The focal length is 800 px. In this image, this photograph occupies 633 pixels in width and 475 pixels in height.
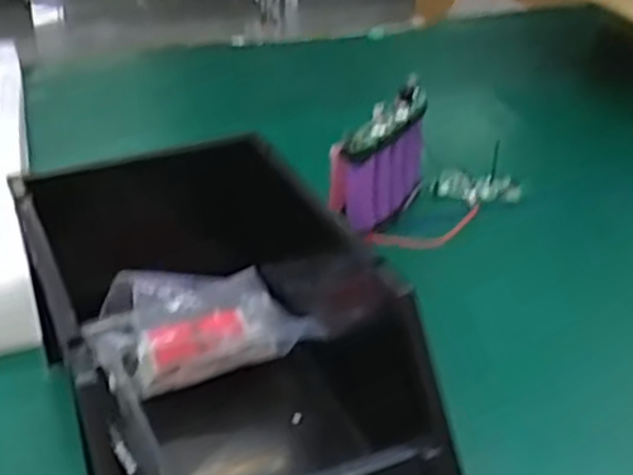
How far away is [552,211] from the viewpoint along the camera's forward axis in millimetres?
1076

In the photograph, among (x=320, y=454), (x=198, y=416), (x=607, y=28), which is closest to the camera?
(x=320, y=454)

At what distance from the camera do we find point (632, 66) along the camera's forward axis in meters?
0.935

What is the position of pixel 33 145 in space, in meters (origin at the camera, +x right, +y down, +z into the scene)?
(-0.265, -0.086, 0.747)

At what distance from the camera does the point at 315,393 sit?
1.536 feet

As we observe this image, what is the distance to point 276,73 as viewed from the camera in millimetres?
1006

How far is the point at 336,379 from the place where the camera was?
1.524ft

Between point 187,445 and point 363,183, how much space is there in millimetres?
227

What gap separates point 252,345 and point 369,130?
20.2cm

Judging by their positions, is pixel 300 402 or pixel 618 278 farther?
pixel 618 278

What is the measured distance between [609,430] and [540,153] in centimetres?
42.0

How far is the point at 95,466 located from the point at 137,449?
0.097 metres

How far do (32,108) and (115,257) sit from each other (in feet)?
1.003

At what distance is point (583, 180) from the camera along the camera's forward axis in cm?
102.6

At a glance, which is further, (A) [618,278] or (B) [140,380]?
(A) [618,278]

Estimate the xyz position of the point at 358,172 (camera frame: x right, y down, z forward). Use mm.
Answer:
(31, -48, 586)

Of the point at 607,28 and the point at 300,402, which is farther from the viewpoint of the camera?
the point at 607,28

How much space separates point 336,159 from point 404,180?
7.3cm

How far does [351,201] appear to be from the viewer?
0.599 metres

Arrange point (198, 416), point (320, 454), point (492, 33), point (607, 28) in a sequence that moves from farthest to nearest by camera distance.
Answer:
point (492, 33), point (607, 28), point (198, 416), point (320, 454)

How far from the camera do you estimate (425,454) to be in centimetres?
35.6

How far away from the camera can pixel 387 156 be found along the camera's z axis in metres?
0.601

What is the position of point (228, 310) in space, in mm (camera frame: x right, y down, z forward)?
(-51, 42, 462)
